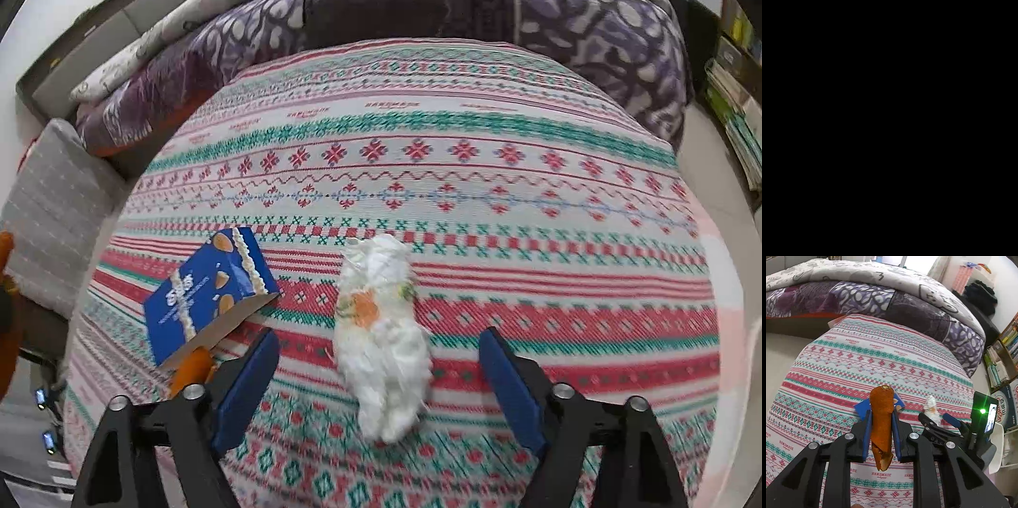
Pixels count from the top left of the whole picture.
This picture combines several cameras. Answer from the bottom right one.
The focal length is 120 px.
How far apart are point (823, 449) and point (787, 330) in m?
0.90

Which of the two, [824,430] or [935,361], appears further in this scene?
[935,361]

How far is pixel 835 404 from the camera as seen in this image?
0.23m

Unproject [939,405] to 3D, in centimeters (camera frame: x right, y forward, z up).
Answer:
(12.9, 30.3, -6.2)

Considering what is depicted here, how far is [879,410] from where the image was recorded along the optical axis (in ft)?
0.38

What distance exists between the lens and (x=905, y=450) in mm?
66

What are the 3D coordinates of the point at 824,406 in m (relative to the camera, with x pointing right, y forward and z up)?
(-0.141, 0.220, -0.052)

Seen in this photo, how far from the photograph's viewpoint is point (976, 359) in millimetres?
466

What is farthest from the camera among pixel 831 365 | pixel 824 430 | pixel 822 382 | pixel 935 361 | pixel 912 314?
pixel 912 314

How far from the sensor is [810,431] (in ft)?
0.61

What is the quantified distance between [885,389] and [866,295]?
43.6cm

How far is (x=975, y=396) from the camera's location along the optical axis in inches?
5.56

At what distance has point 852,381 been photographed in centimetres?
26.5

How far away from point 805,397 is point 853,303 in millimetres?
390

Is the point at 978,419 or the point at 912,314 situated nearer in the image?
the point at 978,419

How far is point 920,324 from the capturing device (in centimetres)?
42.8

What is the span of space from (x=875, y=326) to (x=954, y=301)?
48.1 cm
